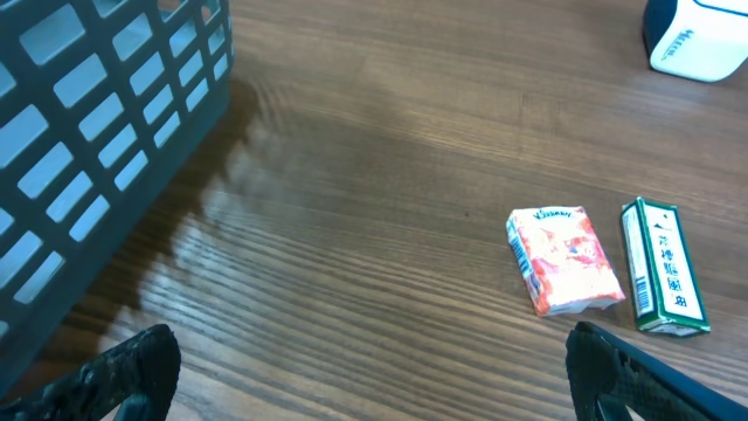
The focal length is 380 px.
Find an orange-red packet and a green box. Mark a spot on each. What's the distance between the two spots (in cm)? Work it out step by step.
Orange-red packet: pixel (565, 260), depth: about 24.6 cm
Green box: pixel (662, 263), depth: about 25.4 cm
Difference across the image: about 7.1 cm
Depth difference = 25.4 - 24.6 = 0.8 cm
Straight-line distance = sqrt(difference across the image^2 + depth difference^2) = sqrt(7.1^2 + 0.8^2) = 7.1 cm
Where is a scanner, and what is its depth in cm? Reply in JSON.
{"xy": [699, 34], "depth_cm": 37.9}
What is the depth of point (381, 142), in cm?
32.5
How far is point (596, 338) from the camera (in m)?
0.083
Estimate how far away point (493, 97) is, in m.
0.370
